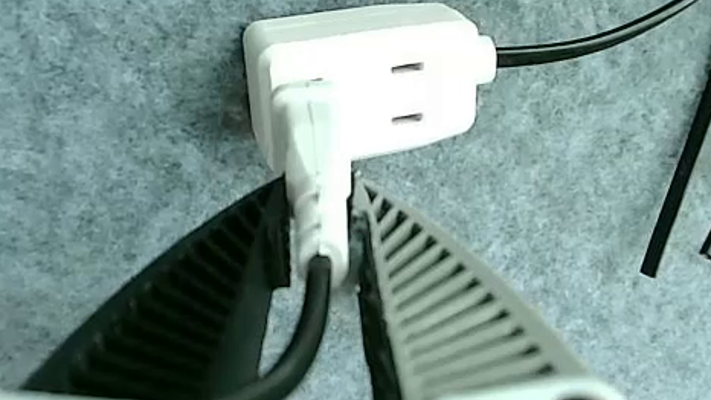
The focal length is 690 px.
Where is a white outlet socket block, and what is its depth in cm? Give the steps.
Location: (406, 66)
Endpoints: (363, 8), (383, 153)
Apparent size = √((383 - 363)² + (153 - 8)²) = 146 px
True size ≈ 3.3 cm
Depth = focal length × true size / apparent size = 690 × 3.3 / 146 = 15.6 cm
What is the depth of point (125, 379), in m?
0.084
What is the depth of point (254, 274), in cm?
10.8
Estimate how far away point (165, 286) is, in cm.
10.0
